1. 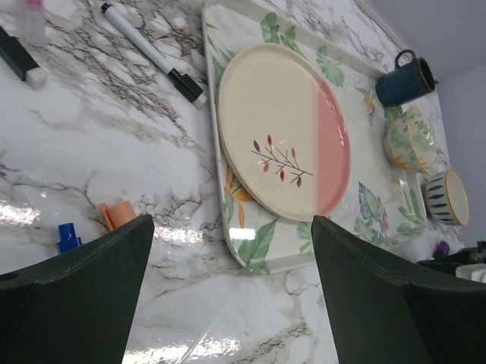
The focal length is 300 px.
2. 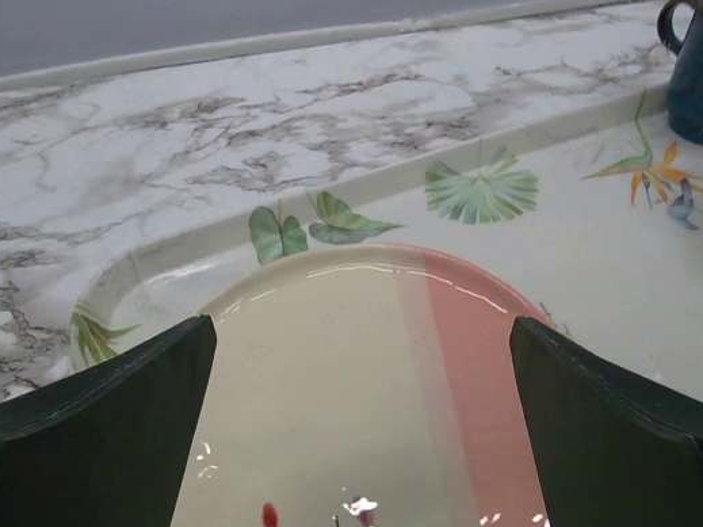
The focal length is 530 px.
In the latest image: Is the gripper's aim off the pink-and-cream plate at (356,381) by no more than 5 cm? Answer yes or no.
no
